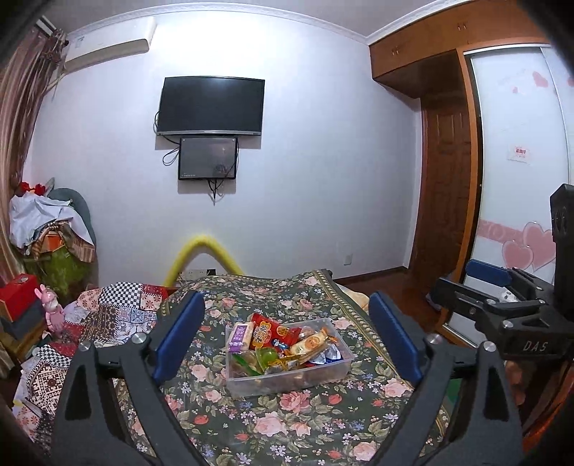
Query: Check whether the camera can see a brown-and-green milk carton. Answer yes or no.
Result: No.
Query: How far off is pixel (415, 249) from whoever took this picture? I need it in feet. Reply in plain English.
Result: Approximately 7.0 feet.
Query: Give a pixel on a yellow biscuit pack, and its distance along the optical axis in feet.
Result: (310, 342), 1.3 feet
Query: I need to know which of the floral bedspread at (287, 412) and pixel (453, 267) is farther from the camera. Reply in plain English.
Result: Pixel (453, 267) sits farther back.
